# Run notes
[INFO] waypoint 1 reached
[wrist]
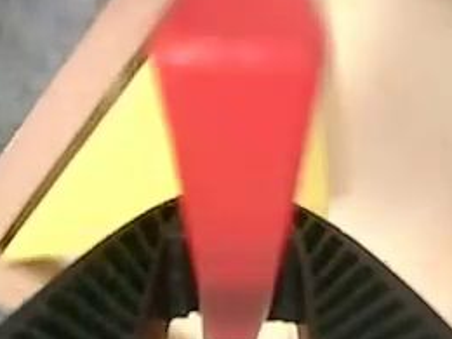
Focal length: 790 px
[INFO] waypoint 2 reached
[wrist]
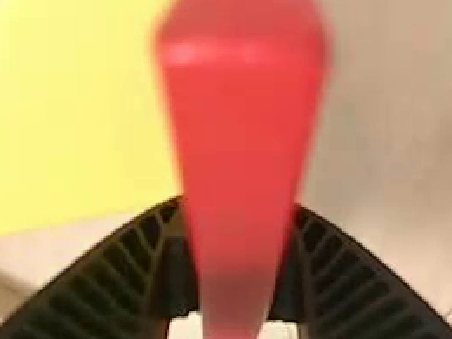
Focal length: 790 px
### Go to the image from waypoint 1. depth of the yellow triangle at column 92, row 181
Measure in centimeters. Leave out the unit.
17.3

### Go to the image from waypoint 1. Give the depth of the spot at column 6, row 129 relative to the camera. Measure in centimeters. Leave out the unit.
17.6

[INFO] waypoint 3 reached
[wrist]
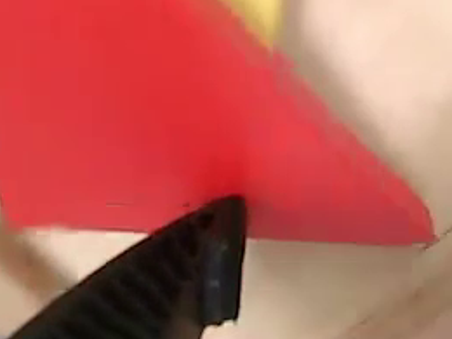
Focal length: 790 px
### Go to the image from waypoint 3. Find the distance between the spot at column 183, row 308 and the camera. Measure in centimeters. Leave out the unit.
10.7

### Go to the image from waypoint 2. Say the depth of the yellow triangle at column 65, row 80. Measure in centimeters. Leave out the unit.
13.5

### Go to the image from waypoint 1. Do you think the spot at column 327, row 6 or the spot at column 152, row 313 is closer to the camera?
spot at column 152, row 313

